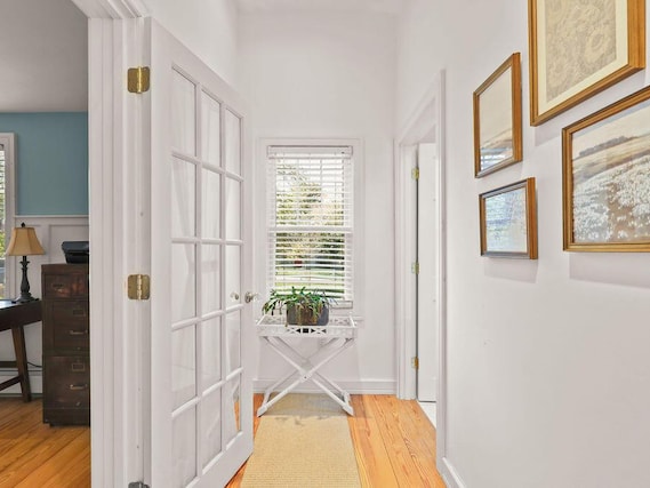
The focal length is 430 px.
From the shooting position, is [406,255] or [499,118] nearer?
[499,118]

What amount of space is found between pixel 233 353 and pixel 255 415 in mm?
951

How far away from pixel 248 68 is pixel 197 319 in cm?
236

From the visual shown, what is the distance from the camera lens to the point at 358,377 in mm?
3491

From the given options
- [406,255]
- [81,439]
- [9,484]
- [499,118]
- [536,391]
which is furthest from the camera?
[406,255]

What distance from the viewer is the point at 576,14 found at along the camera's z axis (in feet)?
3.52

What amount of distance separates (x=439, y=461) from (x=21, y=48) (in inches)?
136

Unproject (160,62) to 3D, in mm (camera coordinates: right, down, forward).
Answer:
(-629, -694, 1635)

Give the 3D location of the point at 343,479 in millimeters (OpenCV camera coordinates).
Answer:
(91, 1189, 2194)

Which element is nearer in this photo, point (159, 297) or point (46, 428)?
point (159, 297)

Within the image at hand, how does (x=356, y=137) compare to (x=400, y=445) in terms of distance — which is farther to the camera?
(x=356, y=137)

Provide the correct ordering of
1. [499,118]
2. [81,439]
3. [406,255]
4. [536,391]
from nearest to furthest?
[536,391] → [499,118] → [81,439] → [406,255]

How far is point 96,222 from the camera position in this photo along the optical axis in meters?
1.61

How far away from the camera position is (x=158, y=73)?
1624 millimetres

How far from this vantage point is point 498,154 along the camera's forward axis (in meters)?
1.55

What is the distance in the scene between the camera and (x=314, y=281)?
350cm

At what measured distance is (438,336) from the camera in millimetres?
2257

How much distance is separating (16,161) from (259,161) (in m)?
2.08

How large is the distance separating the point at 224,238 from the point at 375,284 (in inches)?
65.3

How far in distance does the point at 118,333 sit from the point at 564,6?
5.73ft

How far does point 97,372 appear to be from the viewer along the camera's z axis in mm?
1620

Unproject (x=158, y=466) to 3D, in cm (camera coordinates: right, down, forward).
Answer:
(-64, 85, 163)

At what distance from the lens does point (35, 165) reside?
11.7ft
